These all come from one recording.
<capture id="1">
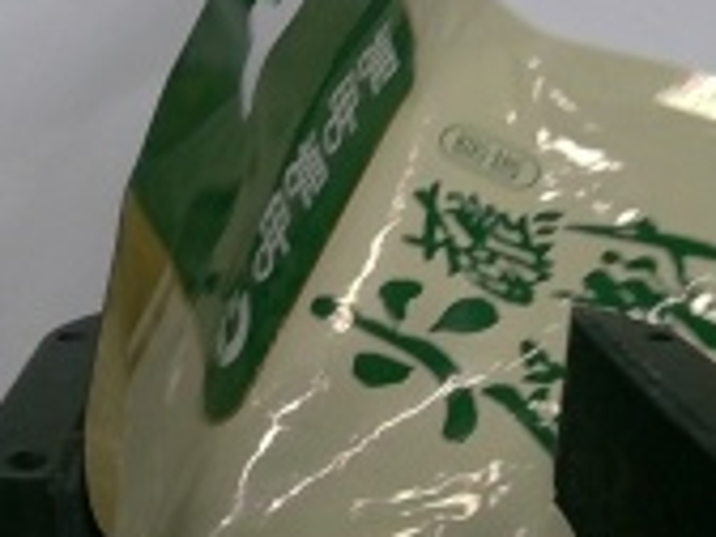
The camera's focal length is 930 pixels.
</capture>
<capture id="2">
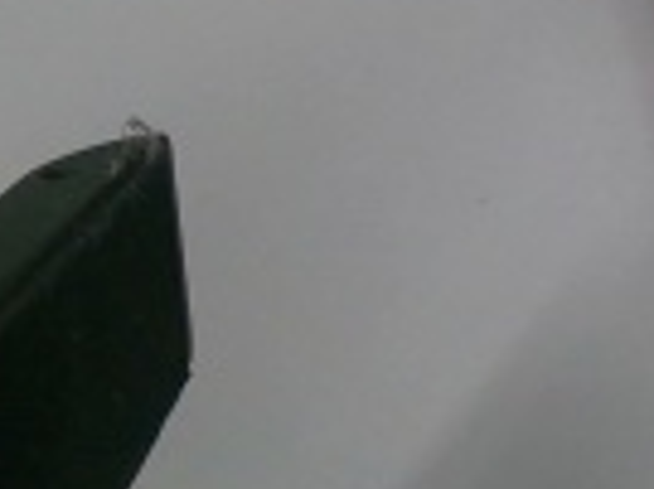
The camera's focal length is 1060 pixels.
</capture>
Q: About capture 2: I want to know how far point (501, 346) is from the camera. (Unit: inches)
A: 6.2
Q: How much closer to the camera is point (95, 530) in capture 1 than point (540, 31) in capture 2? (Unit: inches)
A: 4.3
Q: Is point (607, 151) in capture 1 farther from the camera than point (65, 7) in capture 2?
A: No.
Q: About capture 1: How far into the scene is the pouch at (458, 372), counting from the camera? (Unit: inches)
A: 5.3
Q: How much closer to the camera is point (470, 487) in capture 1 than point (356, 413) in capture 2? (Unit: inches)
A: 1.2
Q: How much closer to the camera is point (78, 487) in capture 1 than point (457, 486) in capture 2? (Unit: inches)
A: 3.1
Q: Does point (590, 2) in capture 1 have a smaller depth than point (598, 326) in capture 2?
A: No.
